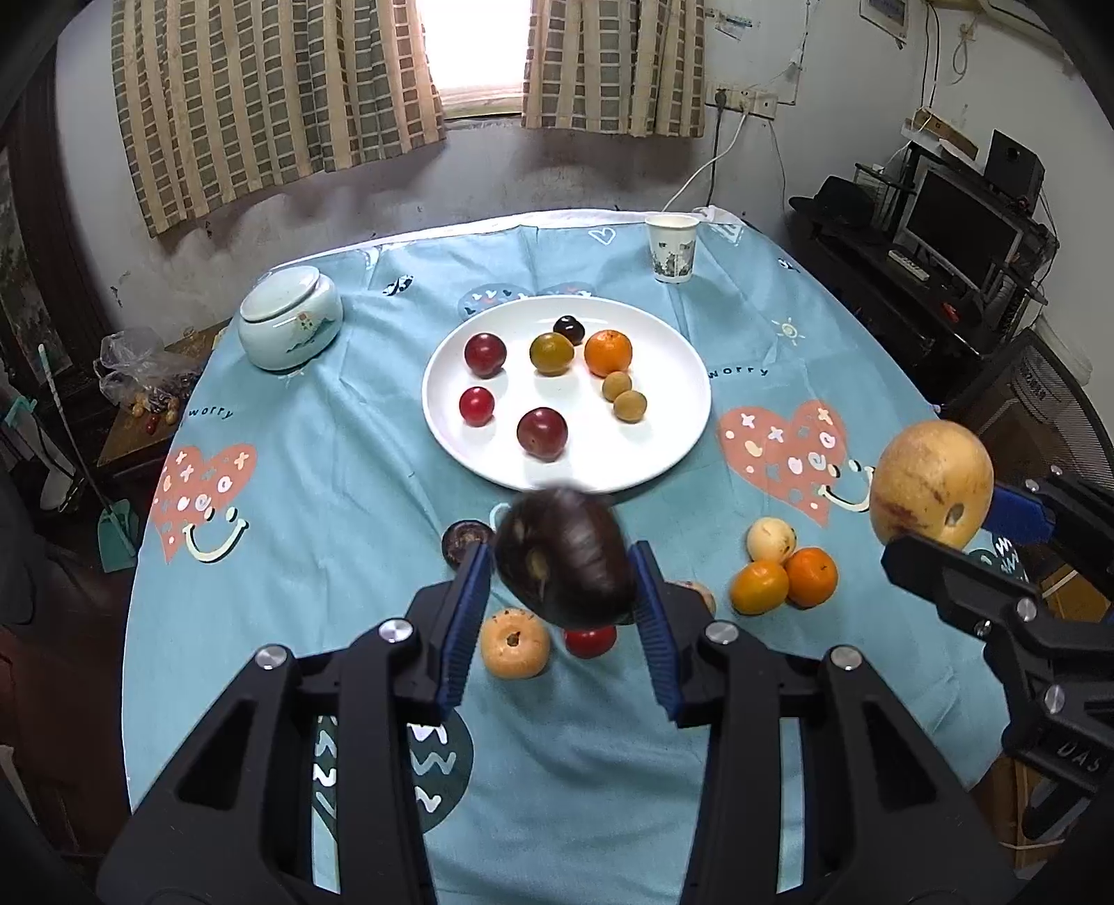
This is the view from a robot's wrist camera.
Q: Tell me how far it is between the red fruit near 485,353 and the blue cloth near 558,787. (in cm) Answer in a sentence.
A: As the crow flies, the red fruit near 485,353 to the blue cloth near 558,787 is 35.3 cm.
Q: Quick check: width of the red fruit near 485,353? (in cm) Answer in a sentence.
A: The width across the red fruit near 485,353 works out to 4.0 cm.
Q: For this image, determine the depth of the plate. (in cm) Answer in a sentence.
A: Relative to the camera, the plate sits at a depth of 34.7 cm.
